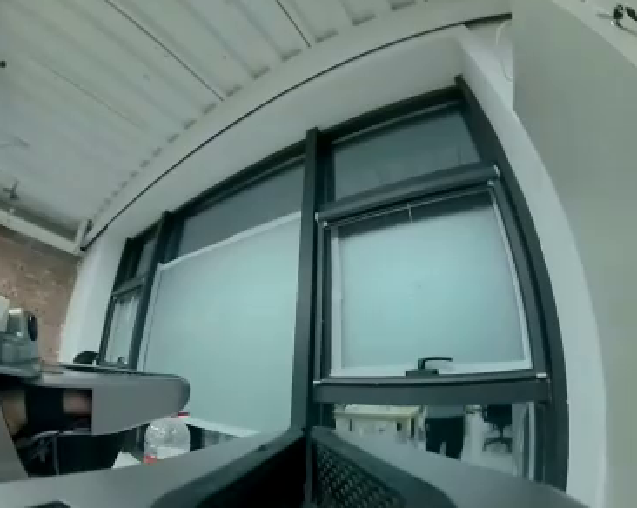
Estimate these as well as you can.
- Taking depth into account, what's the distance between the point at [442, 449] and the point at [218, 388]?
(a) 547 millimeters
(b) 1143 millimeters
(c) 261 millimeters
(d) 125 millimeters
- (b)
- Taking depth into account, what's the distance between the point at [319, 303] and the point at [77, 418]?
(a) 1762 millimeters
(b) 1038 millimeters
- (b)
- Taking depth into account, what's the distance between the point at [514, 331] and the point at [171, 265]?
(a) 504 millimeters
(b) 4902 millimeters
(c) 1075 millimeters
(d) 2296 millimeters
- (d)
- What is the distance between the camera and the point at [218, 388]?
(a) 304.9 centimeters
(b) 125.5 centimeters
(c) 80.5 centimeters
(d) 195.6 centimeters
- (b)
